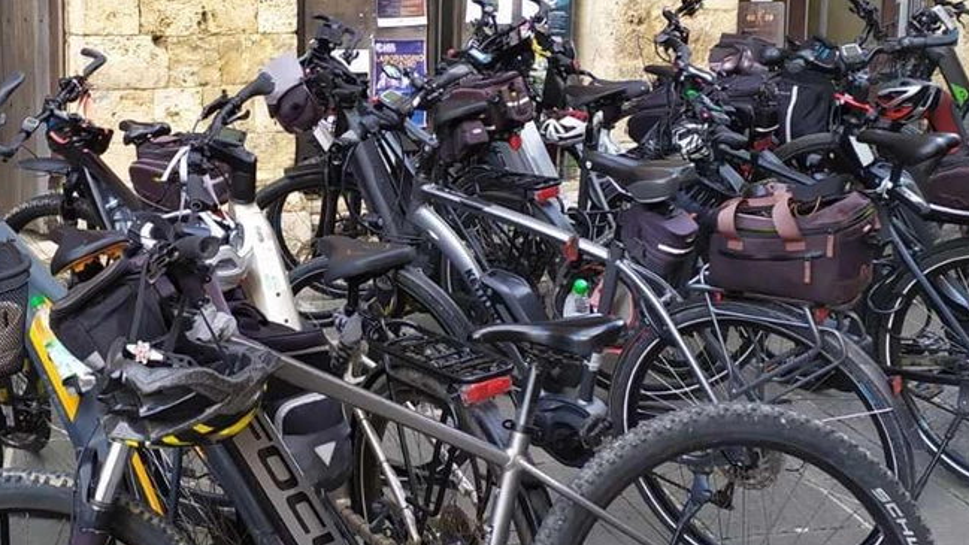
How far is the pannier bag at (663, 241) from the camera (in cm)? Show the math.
Edge pixels: (677, 207), (677, 287)
Actual size ≈ 20.6 cm
Size in the image = 287 - 207 = 80 px
Focal length ≈ 1240 px
Depth = focal length · actual size / size in the image = 1240 · 20.6 / 80 = 319.3 cm
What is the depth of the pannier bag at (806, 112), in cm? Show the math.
Edge pixels: (806, 71), (806, 136)
Actual size ≈ 26.7 cm
Size in the image = 136 - 71 = 65 px
Depth = focal length · actual size / size in the image = 1240 · 26.7 / 65 = 509.4 cm
